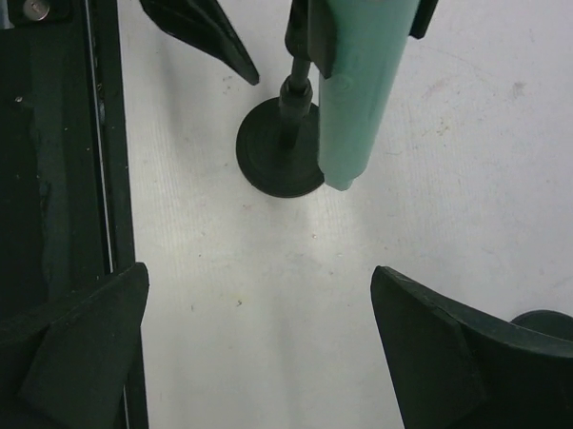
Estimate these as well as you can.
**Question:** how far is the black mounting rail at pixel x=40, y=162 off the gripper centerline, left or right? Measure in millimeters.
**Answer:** Left by 247 mm

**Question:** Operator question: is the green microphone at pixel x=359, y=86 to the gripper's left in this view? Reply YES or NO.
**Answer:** NO

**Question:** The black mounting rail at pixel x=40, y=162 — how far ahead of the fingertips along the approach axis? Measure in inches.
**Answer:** 9.3 in

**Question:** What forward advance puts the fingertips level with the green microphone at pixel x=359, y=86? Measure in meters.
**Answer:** 0.064 m

